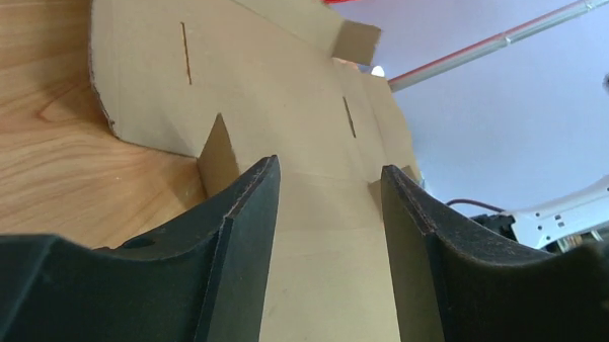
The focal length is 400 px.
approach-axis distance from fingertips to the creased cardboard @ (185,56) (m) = 0.154
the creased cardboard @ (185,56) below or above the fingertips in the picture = above
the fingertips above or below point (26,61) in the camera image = below
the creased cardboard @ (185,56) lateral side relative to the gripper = left
